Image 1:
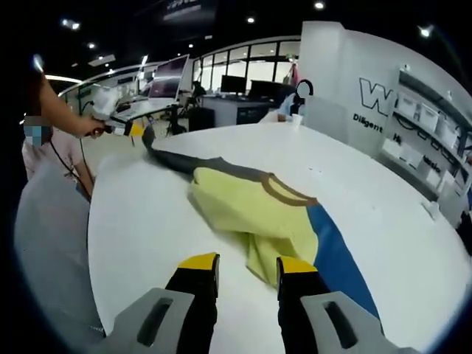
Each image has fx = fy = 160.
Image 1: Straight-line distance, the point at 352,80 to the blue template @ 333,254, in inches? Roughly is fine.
107
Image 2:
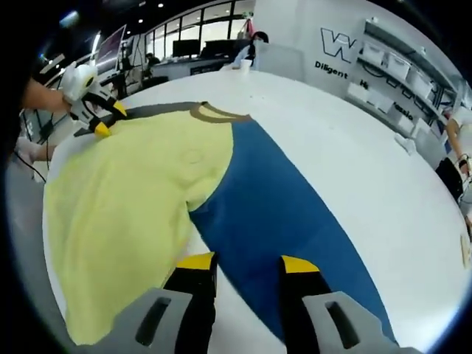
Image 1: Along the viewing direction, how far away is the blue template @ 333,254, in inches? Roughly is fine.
8
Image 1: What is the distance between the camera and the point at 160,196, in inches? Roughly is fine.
11
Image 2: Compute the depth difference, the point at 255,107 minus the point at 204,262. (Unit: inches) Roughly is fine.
9
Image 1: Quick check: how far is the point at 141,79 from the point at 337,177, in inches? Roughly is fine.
248
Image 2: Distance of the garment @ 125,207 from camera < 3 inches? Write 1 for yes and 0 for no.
0
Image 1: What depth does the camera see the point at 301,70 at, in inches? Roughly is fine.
80
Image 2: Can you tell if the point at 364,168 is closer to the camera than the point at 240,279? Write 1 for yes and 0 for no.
0
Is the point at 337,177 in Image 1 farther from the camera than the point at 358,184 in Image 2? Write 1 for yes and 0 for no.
1
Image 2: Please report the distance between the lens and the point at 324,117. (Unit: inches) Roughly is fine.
14
